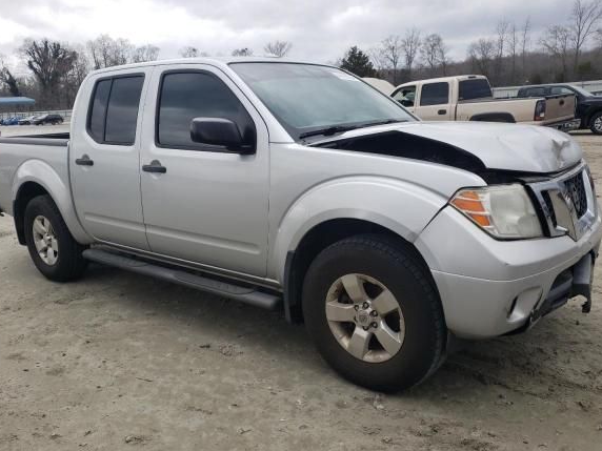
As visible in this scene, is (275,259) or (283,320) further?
(283,320)

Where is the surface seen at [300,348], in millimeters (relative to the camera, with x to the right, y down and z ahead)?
(-4, 824, 3785)

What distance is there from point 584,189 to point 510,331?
119 cm

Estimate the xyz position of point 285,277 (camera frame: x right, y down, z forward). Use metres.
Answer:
(-0.09, 0.30, 3.31)

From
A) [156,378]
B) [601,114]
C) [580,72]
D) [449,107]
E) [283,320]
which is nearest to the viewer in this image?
[156,378]

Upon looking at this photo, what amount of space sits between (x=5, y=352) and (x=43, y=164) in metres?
1.90

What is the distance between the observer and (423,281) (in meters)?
2.80

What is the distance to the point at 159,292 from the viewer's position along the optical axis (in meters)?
4.98

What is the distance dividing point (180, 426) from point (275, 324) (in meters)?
1.42

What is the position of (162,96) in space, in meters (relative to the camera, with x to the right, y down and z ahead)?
(-1.00, -0.94, 4.10)

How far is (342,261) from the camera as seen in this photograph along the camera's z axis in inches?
119

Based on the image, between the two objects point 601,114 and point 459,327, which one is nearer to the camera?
point 459,327

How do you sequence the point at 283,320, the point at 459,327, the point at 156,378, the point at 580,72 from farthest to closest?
the point at 580,72, the point at 283,320, the point at 156,378, the point at 459,327

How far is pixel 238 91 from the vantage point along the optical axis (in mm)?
3615

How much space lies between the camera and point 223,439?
2.76 meters

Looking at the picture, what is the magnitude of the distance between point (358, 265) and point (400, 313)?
1.07 feet

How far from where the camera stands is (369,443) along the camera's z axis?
270 cm

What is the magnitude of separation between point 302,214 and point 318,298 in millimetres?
477

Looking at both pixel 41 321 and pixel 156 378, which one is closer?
pixel 156 378

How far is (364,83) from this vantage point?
15.0ft

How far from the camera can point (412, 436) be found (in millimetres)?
2748

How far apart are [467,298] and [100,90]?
11.5ft

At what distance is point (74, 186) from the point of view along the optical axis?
4.75 metres
